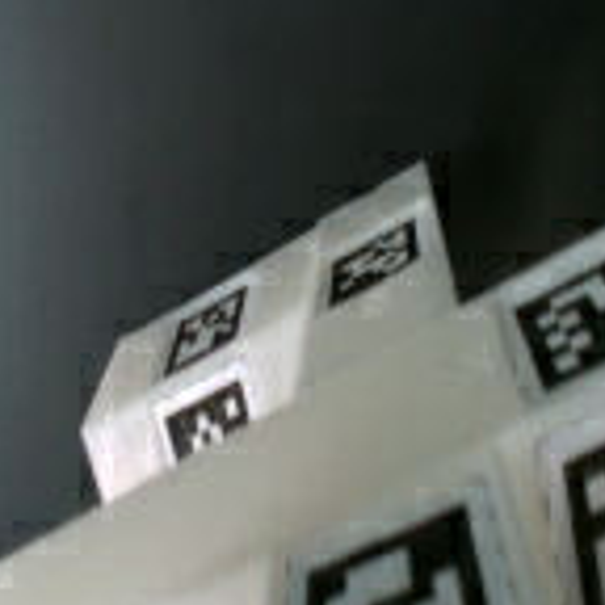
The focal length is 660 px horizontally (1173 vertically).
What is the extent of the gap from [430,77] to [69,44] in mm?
88

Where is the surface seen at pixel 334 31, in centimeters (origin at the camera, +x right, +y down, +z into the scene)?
(0.8, -3.7, 16.1)

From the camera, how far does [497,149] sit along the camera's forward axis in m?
0.164

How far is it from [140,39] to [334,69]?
47 mm

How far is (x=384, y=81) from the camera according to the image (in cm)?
16.2

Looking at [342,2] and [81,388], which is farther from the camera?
[81,388]

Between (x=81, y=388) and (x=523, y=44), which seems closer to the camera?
(x=523, y=44)

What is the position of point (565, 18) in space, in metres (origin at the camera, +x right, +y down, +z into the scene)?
(0.062, -0.038, 0.157)

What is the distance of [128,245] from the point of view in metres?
0.174

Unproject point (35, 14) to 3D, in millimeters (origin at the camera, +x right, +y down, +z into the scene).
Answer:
(-64, -39, 164)

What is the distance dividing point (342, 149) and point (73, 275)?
0.073 m

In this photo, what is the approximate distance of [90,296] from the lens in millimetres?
177

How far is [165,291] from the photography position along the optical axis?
175 mm

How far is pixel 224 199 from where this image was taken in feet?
0.559

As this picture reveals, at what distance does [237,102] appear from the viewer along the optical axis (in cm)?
16.6

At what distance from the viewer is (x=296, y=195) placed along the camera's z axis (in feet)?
0.554

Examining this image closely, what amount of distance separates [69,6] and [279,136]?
0.053 metres

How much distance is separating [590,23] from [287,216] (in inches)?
3.03

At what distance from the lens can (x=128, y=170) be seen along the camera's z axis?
0.170 meters

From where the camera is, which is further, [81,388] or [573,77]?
[81,388]

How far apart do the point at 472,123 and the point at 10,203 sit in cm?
11.8
